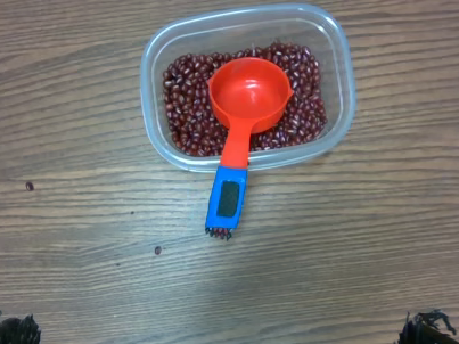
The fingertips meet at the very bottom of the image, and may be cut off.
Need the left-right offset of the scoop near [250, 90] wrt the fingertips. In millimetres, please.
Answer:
24 millimetres to the right.
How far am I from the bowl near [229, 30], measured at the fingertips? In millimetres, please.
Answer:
approx 259 millimetres
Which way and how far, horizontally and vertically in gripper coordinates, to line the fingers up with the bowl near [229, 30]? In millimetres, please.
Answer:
It's 6 millimetres to the right and 75 millimetres up in the gripper's frame.
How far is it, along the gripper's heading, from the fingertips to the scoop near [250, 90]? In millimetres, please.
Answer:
255 millimetres forward.
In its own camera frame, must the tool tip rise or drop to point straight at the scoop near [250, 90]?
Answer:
Head up to aim at the scoop near [250, 90].
